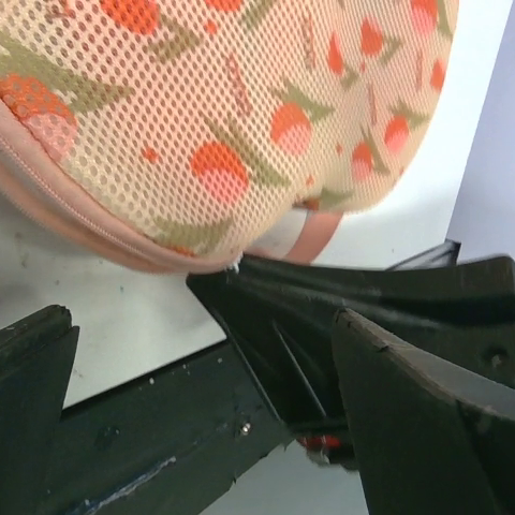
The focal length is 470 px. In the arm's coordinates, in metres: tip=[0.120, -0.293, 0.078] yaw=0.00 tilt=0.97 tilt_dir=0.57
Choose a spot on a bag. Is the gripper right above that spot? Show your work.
Bag: pixel (163, 118)
Where the gripper would land: (76, 260)
Gap right in the image ≈ 0.006 m
Gap up in the image ≈ 0.059 m
Image right, in the arm's axes = (cos(yaw), sin(yaw)) = (cos(0.00), sin(0.00)) = (1.000, 0.000)
Image up, in the arm's axes = (-sin(yaw), cos(yaw)) = (0.000, 1.000)
Move = gap right · image right + gap up · image up = 0.006 · (1.000, 0.000) + 0.059 · (0.000, 1.000) = (0.006, 0.059) m
Target = tip + move = (0.120, -0.293) + (0.006, 0.059) = (0.126, -0.234) m
Length of the move = √(0.006² + 0.059²) = 0.059 m
Lined up (within 0.02 m)? 0.059 ≥ 0.02, so no
